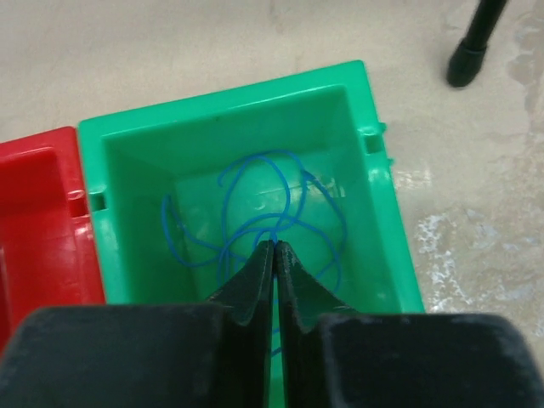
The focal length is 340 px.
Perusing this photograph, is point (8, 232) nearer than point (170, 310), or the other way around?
point (170, 310)

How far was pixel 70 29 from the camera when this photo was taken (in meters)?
0.224

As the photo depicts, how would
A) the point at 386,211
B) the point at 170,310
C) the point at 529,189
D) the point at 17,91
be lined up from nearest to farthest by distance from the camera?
1. the point at 170,310
2. the point at 386,211
3. the point at 529,189
4. the point at 17,91

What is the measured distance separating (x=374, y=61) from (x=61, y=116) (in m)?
0.208

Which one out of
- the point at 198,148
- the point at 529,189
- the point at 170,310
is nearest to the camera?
the point at 170,310

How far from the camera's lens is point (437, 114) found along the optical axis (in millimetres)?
206

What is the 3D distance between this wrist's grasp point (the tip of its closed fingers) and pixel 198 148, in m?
0.062

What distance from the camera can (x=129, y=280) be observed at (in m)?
0.131

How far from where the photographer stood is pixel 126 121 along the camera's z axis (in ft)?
0.441

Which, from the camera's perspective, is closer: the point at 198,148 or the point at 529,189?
the point at 198,148

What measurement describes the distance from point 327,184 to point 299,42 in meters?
0.094

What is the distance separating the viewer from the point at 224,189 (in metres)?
0.206

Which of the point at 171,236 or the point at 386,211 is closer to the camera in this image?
the point at 386,211

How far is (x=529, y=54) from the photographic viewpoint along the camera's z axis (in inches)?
8.09

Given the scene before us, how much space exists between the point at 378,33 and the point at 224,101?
0.135m

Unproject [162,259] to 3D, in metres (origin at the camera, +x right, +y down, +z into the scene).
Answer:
(-0.057, 0.025, 0.165)

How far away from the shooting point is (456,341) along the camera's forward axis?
31mm

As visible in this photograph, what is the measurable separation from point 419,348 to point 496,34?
249mm

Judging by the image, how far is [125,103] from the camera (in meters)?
0.219

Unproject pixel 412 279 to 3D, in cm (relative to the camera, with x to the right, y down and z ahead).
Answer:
(5.1, 2.6, 12.6)

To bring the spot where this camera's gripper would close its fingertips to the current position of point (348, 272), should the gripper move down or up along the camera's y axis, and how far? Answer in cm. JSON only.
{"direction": "down", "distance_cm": 2.0}

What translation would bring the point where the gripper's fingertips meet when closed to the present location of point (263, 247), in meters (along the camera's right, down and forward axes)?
(-0.005, -0.003, -0.017)

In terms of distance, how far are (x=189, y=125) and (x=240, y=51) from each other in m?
0.106

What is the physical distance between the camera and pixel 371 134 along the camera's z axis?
0.129m

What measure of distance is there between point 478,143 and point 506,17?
0.272ft

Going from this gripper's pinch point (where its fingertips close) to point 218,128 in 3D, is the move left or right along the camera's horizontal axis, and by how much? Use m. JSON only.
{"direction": "left", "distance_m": 0.025}

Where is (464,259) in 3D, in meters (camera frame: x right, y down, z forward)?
(0.112, 0.030, 0.199)
